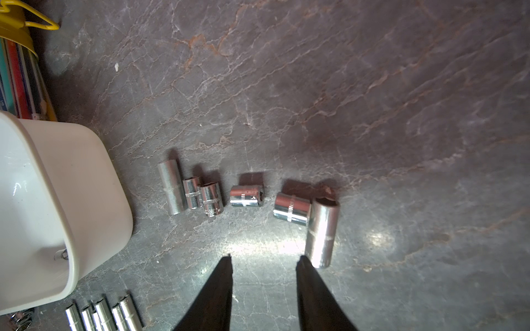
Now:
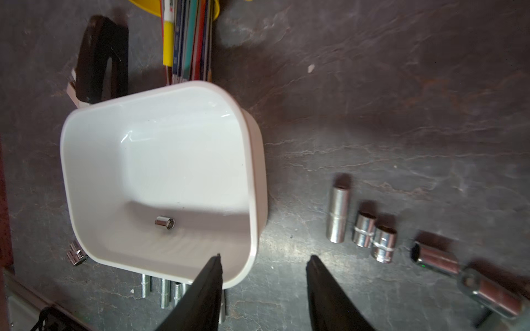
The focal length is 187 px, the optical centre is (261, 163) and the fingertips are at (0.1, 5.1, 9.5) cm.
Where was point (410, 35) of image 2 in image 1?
[166, 7]
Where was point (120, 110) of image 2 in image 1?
out of view
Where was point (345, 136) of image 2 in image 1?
[159, 114]
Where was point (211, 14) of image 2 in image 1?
[25, 52]
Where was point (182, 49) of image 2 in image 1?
[4, 91]
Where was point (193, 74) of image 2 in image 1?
[19, 109]
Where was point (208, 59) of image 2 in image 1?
[35, 92]
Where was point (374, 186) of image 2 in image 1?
[194, 149]
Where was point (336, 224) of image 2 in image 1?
[172, 197]
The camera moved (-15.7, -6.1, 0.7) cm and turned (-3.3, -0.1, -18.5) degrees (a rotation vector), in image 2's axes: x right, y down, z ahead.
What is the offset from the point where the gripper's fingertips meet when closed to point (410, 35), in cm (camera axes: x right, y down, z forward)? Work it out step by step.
Match in image 1: (166, 7)
Lens distortion: small
With the camera's turn undone = (166, 7) rotated by (3.3, 0.1, 18.5) degrees = (220, -36)
Shift in x = 220 - 410 = -190 px
Pixels from centre = 220 - 261 = -41 px
Depth = (focal length * move right - pixels from centre * move ahead) / shift = (187 * (-15.7) - (-41) * 0.7) / (-190) = (-2935.9 - (-28.7)) / (-190) = -2907.2 / (-190) = 15.3 cm
Right of the camera ≈ 12.3 cm
Down from the camera ≈ -9.8 cm
From the fingertips = (right, down, depth) - fingertips = (12.3, -9.8, 15.3) - (0.1, 5.1, 9.5) = (12.2, -14.9, 5.8) cm
Would closing now pinch that exact spot? no
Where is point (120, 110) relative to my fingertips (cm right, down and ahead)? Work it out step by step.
Match in image 1: out of view, so can't triangulate
Depth ≈ 19.7 cm
Right of the camera ≈ -14.9 cm
Down from the camera ≈ -5.2 cm
From the fingertips = (right, down, depth) - fingertips = (-14.9, -5.2, 19.7) - (0.1, 5.1, 9.5) = (-15.0, -10.3, 10.2) cm
Would closing now pinch that exact spot? no
